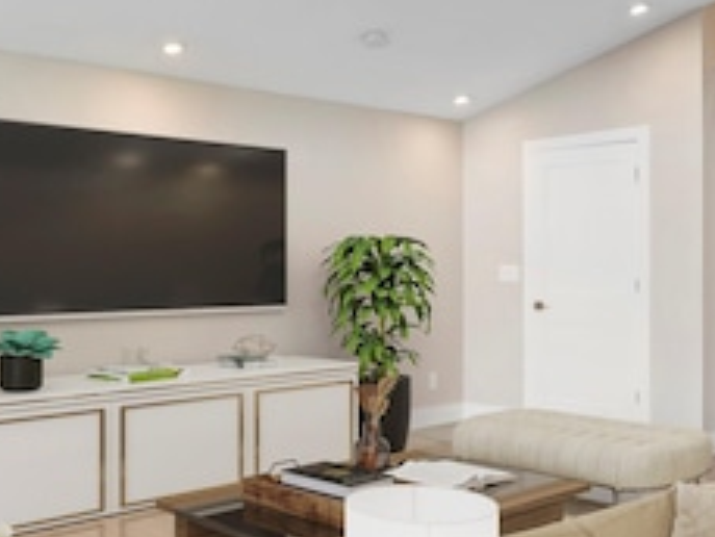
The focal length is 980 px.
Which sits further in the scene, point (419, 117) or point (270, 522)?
point (419, 117)

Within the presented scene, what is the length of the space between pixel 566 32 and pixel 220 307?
2.79m

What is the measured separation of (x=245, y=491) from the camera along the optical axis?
12.1 feet

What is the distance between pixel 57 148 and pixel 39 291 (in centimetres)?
77

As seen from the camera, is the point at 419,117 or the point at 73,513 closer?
the point at 73,513

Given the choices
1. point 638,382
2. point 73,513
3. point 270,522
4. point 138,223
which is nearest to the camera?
point 270,522

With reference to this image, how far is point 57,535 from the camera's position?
4463 millimetres

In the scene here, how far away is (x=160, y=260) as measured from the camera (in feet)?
18.4

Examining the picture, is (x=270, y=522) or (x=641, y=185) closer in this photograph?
(x=270, y=522)

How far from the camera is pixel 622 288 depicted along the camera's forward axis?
6.75 meters

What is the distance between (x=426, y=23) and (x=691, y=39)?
74.0 inches

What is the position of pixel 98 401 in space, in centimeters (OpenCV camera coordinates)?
(-127, 65, 469)

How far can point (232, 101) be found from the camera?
609 centimetres

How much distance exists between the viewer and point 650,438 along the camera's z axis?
4552 mm

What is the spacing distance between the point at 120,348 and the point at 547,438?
2443 millimetres

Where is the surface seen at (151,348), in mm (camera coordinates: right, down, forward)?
(-1220, 471, 5674)

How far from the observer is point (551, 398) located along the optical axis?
23.3 feet

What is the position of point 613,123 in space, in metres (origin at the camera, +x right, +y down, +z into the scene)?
(1.74, -0.99, 6.81)

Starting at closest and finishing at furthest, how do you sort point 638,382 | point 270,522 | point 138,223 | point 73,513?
point 270,522
point 73,513
point 138,223
point 638,382

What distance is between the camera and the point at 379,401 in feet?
12.6

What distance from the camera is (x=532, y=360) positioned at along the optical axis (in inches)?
284

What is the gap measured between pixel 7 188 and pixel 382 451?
7.95 feet

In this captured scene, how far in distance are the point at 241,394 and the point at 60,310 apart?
108 centimetres
